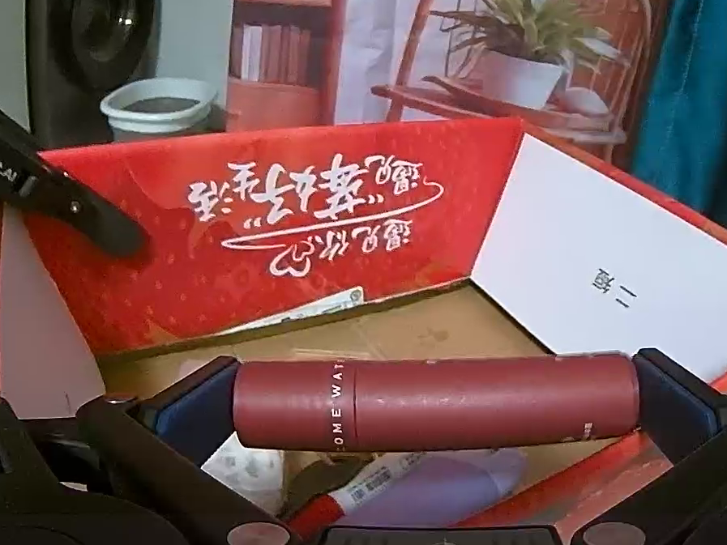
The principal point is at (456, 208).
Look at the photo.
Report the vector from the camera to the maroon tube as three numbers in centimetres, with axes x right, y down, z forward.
(0.4, 3.8, 12.2)
